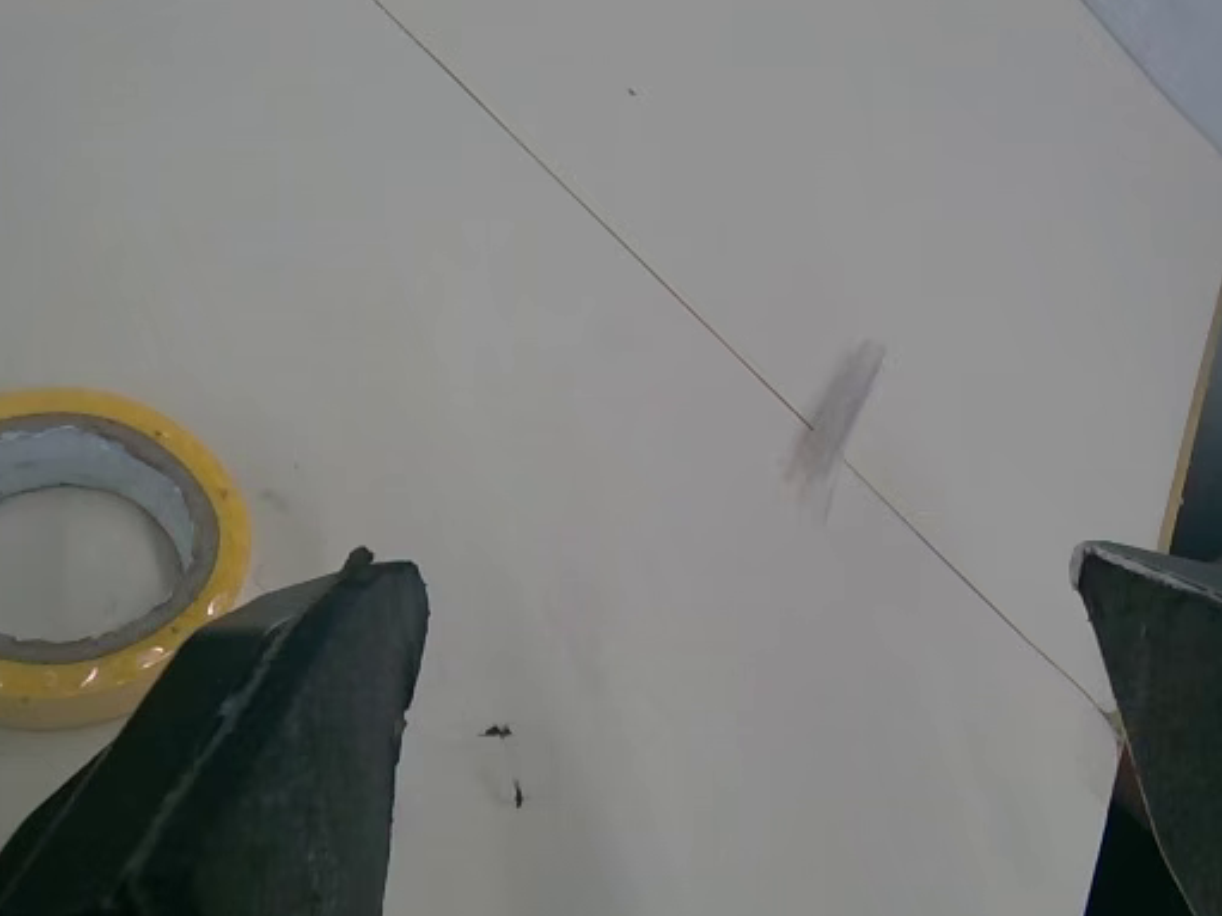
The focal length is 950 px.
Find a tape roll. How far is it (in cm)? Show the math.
Position in the image: (3, 446)
Opposite edges: (88, 391), (88, 723)
Apparent size = 723 - 391 = 332 px
Real size: about 5.0 cm
Distance = focal length * real size / apparent size = 950 * 5.0 / 332 = 14.3 cm
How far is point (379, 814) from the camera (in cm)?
8.3
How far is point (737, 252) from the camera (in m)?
0.269
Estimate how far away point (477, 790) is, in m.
0.163
